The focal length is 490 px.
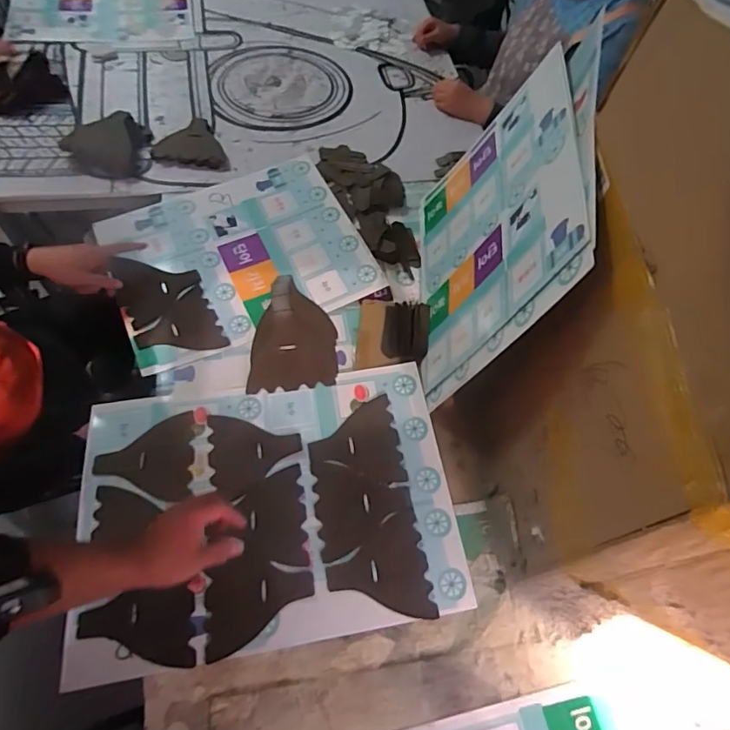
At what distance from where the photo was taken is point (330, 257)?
932 mm

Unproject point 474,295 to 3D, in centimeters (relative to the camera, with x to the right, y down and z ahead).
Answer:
(16.4, -10.4, 73.3)

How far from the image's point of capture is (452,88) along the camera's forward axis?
4.052 ft

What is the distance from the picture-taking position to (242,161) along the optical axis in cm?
108.1

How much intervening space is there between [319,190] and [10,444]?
71.0 centimetres

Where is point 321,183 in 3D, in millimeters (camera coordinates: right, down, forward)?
(-90, -378, 1013)

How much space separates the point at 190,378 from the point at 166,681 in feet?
1.372

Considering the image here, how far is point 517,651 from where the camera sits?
2.035 feet

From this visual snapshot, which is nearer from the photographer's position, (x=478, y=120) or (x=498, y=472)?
(x=498, y=472)

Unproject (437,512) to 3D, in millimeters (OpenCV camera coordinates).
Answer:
(104, 213, 706)

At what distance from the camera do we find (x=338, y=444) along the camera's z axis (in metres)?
0.750

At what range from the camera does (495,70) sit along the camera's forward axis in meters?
1.313

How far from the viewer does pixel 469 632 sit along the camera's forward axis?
2.078 ft

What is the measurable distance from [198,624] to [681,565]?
540 mm

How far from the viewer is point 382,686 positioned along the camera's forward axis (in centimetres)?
59.8

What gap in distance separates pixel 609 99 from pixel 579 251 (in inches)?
7.39

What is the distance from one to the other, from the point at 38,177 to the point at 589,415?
1110 millimetres

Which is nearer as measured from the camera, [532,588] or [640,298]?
[640,298]

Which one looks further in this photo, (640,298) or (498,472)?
(498,472)

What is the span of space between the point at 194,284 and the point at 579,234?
0.650 metres

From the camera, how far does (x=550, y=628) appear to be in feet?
2.039

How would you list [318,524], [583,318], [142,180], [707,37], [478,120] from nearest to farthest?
[707,37] < [583,318] < [318,524] < [142,180] < [478,120]

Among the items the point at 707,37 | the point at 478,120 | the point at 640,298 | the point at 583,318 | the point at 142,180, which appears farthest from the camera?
the point at 478,120
